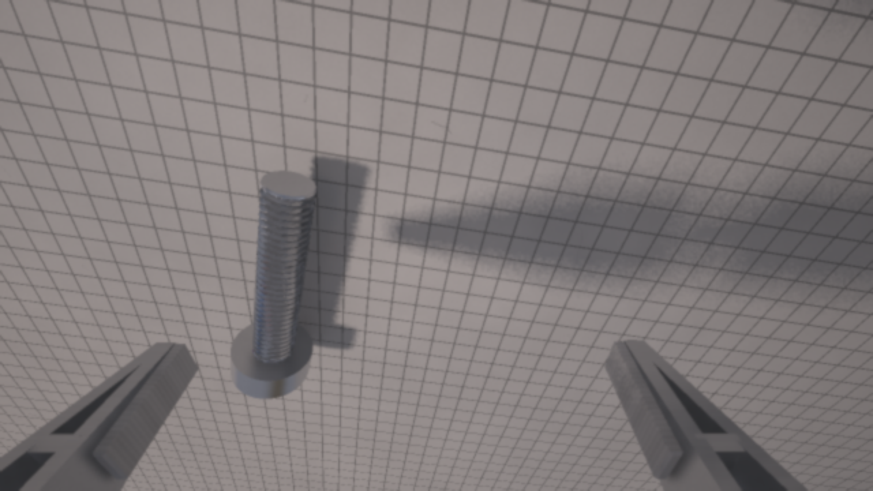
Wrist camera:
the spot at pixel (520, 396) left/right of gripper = right
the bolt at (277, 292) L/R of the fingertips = left
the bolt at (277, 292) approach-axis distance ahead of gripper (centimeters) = 3.6
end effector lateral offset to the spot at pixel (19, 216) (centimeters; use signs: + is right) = -14.4
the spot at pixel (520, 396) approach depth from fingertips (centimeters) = 5.6
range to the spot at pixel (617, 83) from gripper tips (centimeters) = 9.4
